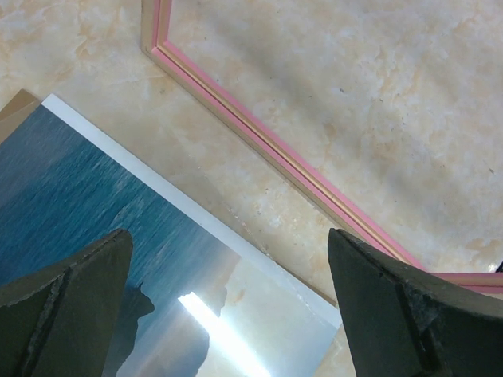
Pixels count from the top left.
Question: Along the gripper's pointing direction, would the white strip @ [89, 131] lie beyond a 100 millimeters advance? Write 1 for yes and 0 for no.
Answer: 1

Question: right of the claw: the white strip @ [89, 131]? Write 1 for yes and 0 for no.
Answer: 0

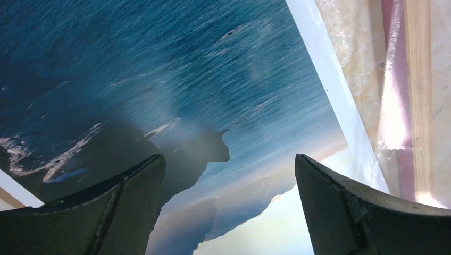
Question: Along the gripper's pointing direction, would the white strip @ [304, 10] lie beyond a 52 millimeters advance? Write 1 for yes and 0 for no.
Answer: 1

Question: right of the claw: the white strip @ [304, 10]? Write 1 for yes and 0 for no.
Answer: 1

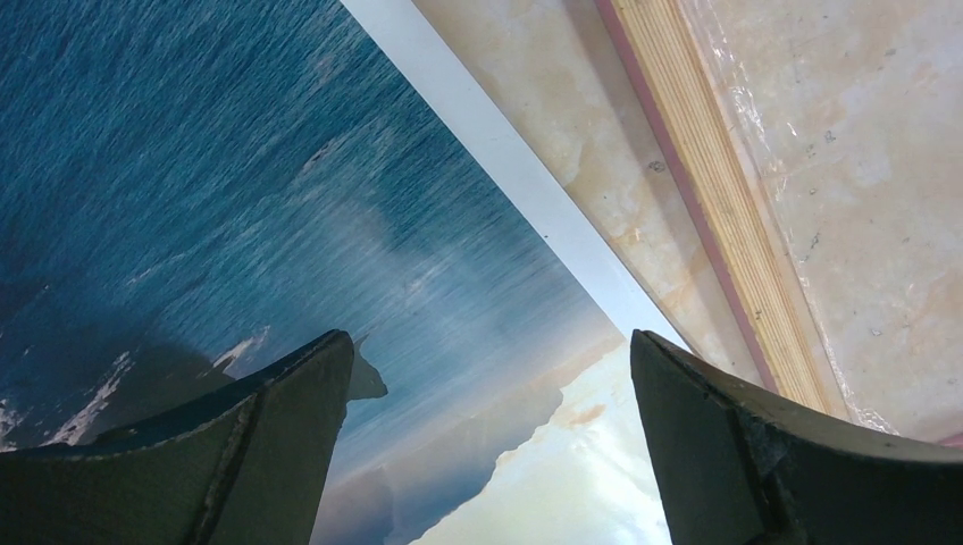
Question: Along the gripper's pointing direction, would the white strip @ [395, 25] lie beyond a 110 millimeters advance? Write 1 for yes and 0 for no.
Answer: 0

Question: right of the claw: the white strip? Write 1 for yes and 0 for no.
Answer: 0

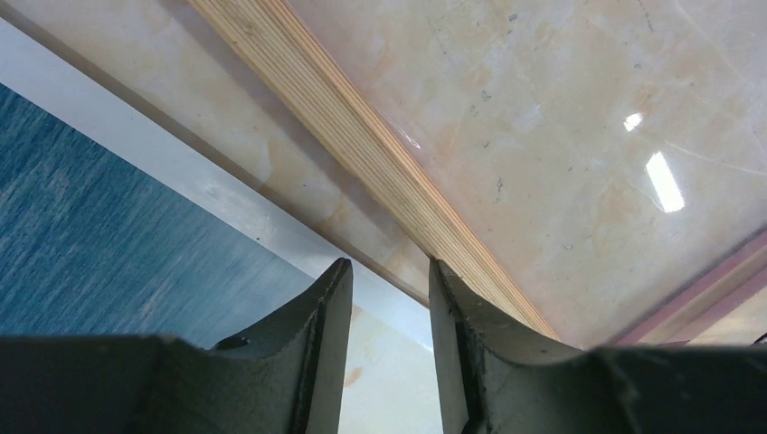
Question: Along the gripper's pointing direction, would the white strip @ [38, 76] lie beyond a 10 millimeters advance? Write 1 for yes and 0 for no.
Answer: 1

Question: right of the claw: the white strip @ [38, 76]? Write 1 for yes and 0 for no.
Answer: 0

